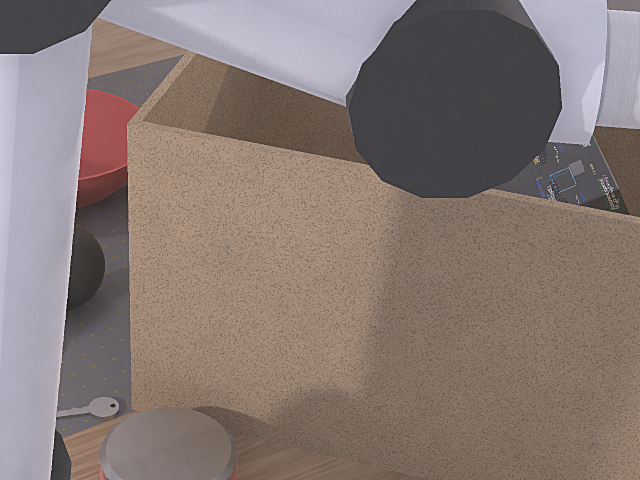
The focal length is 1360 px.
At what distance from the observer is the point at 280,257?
2.692 feet

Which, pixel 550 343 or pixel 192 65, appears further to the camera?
pixel 192 65

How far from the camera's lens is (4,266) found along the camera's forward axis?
54.5cm

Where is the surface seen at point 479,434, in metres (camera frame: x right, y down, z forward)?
(0.100, 0.122, 0.852)

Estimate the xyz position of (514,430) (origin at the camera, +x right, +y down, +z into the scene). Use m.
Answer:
(0.120, 0.118, 0.843)

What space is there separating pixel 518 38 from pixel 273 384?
1.252 feet

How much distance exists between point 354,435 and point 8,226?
0.40 meters

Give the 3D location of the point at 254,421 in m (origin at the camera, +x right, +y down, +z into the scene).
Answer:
(-0.043, 0.119, 0.897)

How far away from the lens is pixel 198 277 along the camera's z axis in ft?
2.77

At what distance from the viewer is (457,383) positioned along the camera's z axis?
836 millimetres

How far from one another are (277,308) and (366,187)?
0.11 metres

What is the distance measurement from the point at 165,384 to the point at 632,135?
0.38 m

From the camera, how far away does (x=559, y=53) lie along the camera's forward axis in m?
0.57

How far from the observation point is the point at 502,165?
588mm

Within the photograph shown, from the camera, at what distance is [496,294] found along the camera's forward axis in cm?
79.3

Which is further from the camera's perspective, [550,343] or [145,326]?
[145,326]

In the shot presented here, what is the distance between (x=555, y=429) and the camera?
0.83 meters

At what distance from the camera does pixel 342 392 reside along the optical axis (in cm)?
86.4

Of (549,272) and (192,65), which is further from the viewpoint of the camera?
(192,65)

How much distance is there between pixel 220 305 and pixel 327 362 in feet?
0.25

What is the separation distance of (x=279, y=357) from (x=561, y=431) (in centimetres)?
18.1
